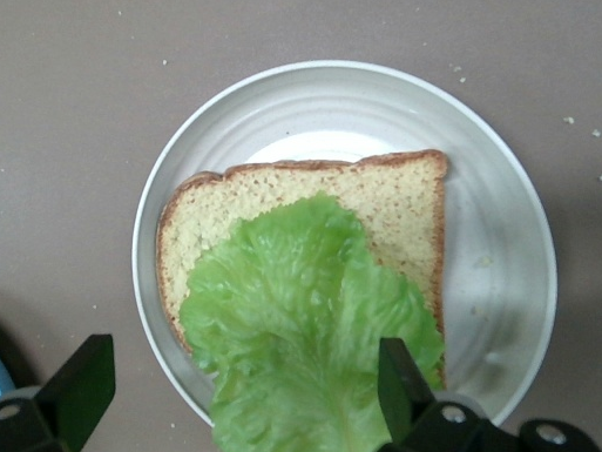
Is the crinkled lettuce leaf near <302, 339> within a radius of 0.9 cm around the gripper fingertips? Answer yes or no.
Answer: No
